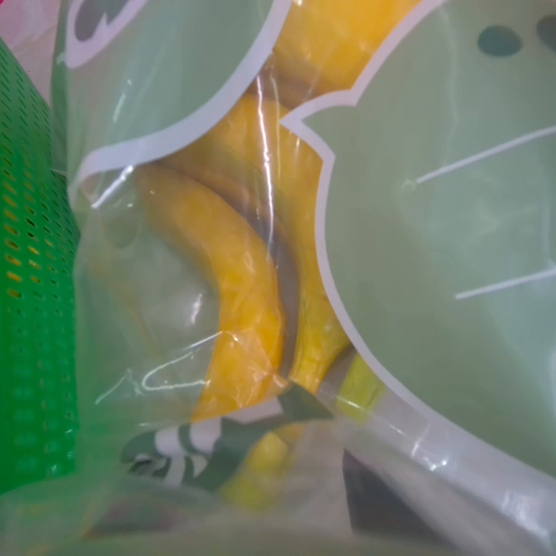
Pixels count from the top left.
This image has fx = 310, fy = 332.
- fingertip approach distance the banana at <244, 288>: 1.6 inches.
